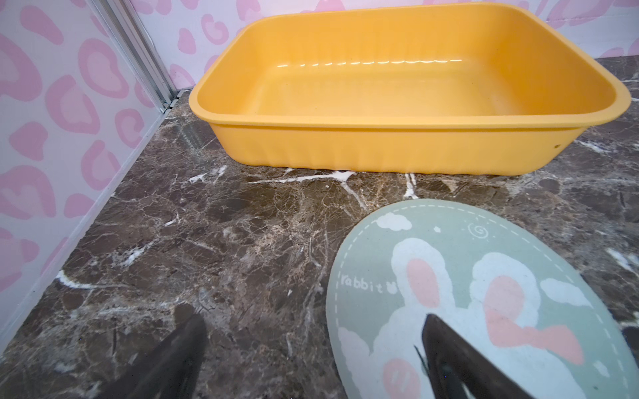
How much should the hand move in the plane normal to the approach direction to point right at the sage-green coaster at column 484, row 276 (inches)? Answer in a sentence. It's 4.9 inches right and 1.3 inches down in the gripper's frame.
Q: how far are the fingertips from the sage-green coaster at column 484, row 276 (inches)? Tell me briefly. 5.6 inches away.
